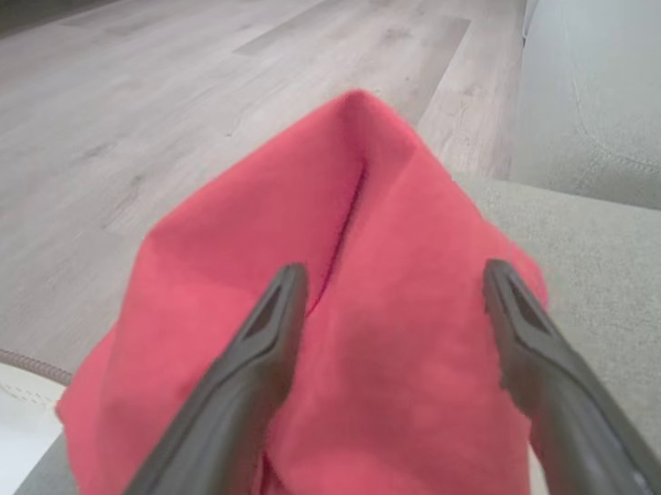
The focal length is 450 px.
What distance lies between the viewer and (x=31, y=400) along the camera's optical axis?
519 millimetres

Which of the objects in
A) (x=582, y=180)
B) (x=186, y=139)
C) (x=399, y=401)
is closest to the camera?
(x=399, y=401)

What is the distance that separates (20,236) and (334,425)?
949 mm

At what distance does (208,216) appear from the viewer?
12.6 centimetres

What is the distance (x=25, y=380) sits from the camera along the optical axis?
493mm

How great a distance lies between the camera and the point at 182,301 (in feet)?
0.399

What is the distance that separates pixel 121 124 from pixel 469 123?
915 millimetres

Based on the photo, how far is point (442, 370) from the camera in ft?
0.328

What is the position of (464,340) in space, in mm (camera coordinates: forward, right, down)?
(100, 31, 21)

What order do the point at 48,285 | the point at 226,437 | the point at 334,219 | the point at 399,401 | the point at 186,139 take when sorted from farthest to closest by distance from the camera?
the point at 186,139, the point at 48,285, the point at 334,219, the point at 399,401, the point at 226,437

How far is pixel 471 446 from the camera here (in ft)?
0.324

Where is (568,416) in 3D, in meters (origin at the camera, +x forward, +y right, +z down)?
(0.063, 0.036, 0.026)

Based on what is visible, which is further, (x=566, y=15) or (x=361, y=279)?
(x=566, y=15)

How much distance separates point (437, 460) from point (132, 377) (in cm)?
7.4

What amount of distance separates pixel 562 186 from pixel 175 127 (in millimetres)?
984

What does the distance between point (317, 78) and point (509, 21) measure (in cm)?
122.1

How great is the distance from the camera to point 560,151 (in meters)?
0.503

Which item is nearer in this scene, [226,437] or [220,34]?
[226,437]

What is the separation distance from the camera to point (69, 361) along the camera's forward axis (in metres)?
0.673

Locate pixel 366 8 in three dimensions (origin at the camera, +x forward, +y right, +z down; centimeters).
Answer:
(210.2, 17.0, -114.7)

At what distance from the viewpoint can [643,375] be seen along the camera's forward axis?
0.191 m

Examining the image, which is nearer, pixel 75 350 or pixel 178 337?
pixel 178 337

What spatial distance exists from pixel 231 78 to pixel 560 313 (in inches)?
54.63
